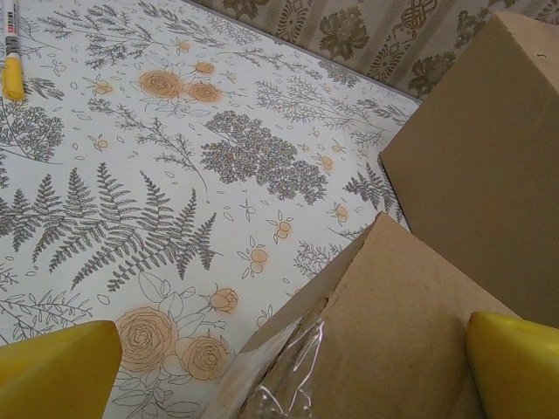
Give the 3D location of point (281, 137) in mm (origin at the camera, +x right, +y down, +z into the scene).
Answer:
(-1, -70, 327)

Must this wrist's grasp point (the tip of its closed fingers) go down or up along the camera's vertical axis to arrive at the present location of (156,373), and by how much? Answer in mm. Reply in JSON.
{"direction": "down", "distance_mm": 61}

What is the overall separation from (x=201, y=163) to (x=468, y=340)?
0.24 meters

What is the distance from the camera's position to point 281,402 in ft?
0.24

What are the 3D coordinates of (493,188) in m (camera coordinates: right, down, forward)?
(0.157, -0.016, 0.250)

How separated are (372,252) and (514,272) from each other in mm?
196

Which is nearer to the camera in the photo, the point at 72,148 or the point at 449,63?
the point at 72,148

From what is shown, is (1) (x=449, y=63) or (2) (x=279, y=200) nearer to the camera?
(2) (x=279, y=200)

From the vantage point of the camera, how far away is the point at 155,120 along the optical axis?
291 mm

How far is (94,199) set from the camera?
23.9 cm

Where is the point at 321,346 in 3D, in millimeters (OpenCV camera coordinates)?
(9, 32, 80)

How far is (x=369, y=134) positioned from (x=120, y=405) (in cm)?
32.2

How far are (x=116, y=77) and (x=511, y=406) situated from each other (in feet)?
1.13

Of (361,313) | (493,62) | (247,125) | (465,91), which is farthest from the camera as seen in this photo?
(247,125)

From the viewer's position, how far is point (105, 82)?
0.971 feet

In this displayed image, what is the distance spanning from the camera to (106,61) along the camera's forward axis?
0.31m

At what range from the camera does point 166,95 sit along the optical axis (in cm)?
31.0

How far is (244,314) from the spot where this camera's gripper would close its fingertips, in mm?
144

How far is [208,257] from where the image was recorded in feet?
0.80

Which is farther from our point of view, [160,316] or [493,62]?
[493,62]

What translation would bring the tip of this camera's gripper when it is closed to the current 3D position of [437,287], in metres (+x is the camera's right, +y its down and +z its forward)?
(0.045, -0.011, 0.008)

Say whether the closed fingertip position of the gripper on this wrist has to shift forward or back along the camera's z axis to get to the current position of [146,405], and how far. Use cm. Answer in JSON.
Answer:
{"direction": "forward", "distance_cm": 9.4}

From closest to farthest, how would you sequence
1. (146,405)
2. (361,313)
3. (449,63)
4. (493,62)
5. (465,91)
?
(361,313) → (146,405) → (493,62) → (465,91) → (449,63)

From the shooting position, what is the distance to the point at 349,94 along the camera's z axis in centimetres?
39.9

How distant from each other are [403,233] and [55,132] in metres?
0.27

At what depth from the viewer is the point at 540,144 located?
21.9 cm

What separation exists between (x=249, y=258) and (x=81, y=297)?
11.0cm
